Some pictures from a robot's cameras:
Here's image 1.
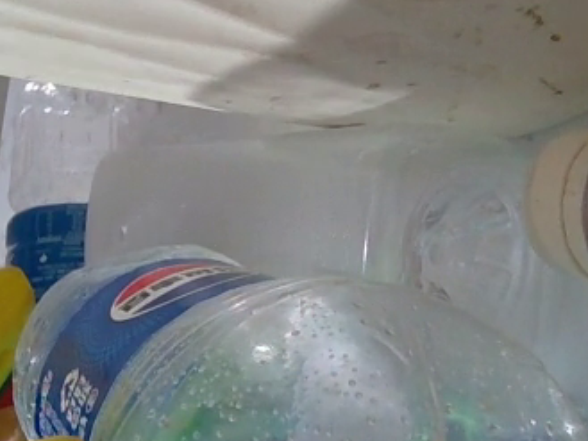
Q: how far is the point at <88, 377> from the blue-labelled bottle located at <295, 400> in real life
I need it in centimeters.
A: 3.8 cm
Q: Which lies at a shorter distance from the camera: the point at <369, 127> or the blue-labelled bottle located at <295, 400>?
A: the blue-labelled bottle located at <295, 400>
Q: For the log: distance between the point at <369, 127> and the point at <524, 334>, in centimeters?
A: 6.5 cm
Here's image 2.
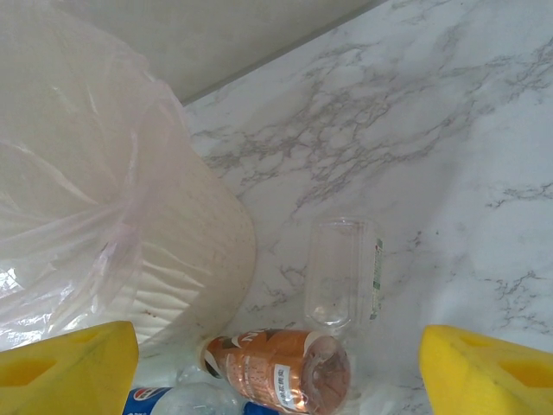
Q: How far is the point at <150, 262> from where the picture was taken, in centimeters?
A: 23.9 cm
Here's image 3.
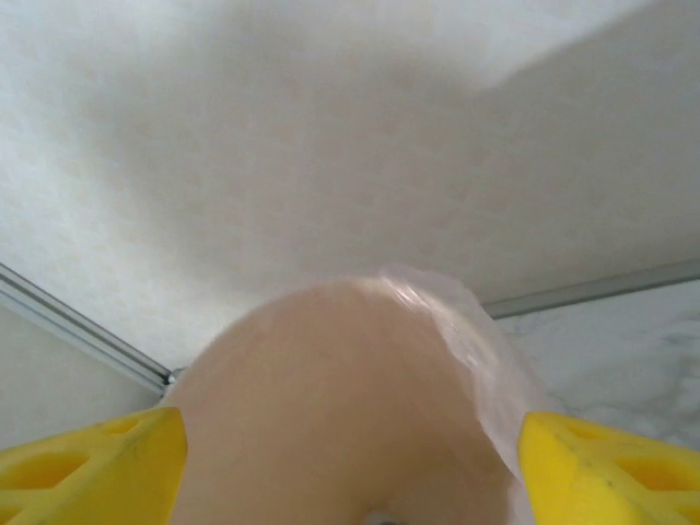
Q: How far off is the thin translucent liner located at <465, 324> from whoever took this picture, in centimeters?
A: 21.9 cm
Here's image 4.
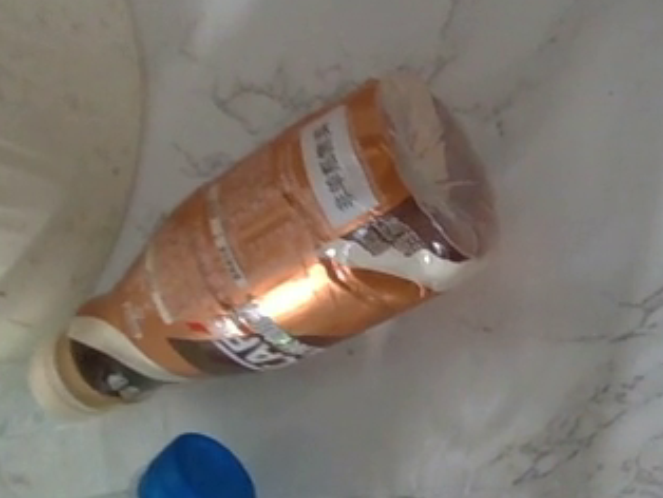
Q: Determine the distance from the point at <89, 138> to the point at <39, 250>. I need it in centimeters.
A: 4.2 cm
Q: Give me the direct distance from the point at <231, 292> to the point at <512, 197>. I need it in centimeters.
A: 8.6 cm
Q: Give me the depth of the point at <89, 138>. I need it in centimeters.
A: 29.1 cm
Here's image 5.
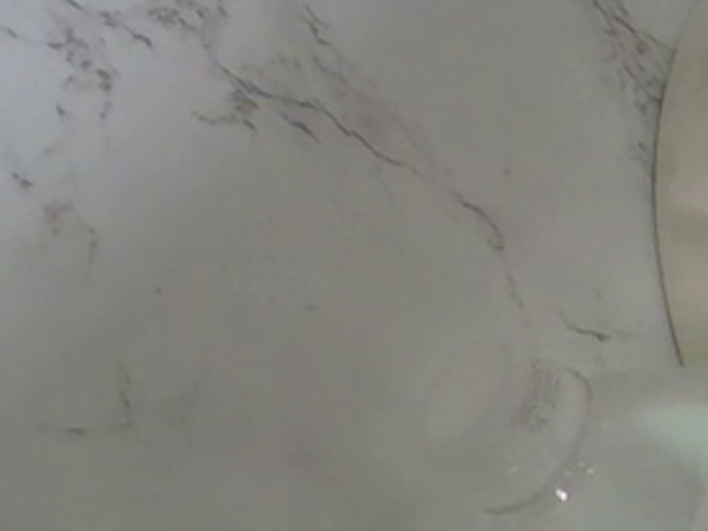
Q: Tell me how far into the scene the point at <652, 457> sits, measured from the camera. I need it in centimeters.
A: 18.6 cm
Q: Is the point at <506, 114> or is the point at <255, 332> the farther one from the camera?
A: the point at <506, 114>
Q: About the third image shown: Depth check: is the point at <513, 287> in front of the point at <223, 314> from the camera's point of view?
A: yes
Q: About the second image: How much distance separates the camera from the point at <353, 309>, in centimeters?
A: 26.4 cm
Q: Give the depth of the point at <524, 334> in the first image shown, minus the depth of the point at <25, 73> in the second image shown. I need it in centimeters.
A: 3.5 cm
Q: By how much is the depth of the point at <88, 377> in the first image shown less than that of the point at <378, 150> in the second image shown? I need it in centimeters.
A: 27.7 cm
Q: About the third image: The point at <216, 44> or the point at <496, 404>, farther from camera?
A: the point at <216, 44>
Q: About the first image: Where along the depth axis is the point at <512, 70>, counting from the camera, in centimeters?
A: 13.9 cm
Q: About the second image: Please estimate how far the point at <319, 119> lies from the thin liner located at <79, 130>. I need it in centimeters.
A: 33.4 cm
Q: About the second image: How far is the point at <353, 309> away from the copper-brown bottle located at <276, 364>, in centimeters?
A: 7.4 cm
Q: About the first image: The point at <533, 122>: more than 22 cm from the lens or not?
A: no
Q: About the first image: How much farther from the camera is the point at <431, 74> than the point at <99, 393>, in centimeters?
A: 3.4 cm
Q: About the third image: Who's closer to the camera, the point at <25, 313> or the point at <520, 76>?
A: the point at <520, 76>
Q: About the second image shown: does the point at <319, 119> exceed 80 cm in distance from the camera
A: no
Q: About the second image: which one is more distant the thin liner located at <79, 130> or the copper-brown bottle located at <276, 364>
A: the copper-brown bottle
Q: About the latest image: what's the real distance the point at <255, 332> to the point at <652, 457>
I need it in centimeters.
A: 8.1 cm
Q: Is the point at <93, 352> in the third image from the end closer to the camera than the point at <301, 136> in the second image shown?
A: no
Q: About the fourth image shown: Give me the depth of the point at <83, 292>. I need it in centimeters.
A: 31.0 cm
